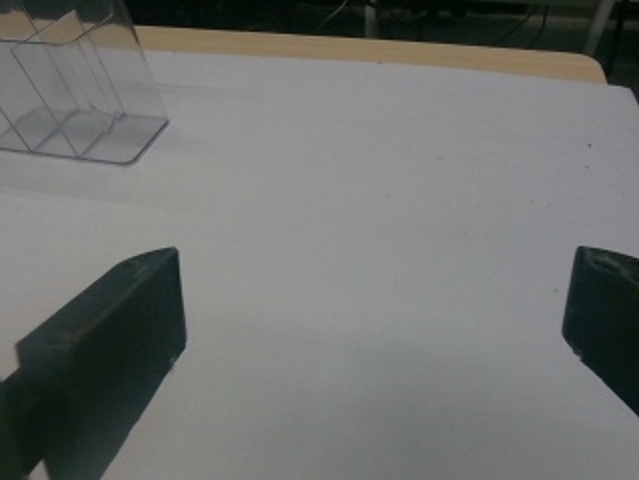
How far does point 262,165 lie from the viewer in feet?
0.97

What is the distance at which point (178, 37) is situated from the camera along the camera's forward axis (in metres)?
0.49

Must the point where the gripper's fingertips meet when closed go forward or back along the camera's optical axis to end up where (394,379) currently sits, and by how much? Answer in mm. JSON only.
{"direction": "forward", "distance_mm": 77}

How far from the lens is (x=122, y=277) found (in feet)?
0.26

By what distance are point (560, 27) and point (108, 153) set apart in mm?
1998

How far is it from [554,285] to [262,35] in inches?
16.03

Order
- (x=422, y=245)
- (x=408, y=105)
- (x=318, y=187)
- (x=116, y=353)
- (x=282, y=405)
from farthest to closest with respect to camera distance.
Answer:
1. (x=408, y=105)
2. (x=318, y=187)
3. (x=422, y=245)
4. (x=282, y=405)
5. (x=116, y=353)

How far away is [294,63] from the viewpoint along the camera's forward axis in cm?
38.7

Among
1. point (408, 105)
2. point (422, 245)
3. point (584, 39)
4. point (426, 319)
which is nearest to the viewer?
point (426, 319)

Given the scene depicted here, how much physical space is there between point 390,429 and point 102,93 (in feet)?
0.88

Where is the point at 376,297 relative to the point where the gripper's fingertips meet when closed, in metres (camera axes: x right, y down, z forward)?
(0.016, 0.022, 0.106)

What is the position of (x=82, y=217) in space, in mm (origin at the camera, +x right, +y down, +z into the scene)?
(-148, -14, 275)

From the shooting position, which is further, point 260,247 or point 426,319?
point 260,247

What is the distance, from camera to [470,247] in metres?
0.23

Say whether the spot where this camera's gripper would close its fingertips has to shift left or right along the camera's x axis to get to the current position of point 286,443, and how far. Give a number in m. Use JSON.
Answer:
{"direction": "left", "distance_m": 0.026}

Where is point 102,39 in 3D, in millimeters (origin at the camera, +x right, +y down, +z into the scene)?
(-131, -122, 265)

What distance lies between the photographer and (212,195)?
279 mm

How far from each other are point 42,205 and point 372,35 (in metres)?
1.51

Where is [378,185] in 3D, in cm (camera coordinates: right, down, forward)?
(3.7, -3.5, 27.3)

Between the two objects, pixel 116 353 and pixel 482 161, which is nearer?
pixel 116 353

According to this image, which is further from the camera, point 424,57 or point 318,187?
point 424,57

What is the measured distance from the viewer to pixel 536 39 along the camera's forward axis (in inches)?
66.69

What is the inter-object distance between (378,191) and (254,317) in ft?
0.36

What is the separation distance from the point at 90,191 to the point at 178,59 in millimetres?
184

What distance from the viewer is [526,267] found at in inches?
8.77

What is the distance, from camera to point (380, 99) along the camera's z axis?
0.34m

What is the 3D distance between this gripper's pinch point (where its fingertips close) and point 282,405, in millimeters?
102
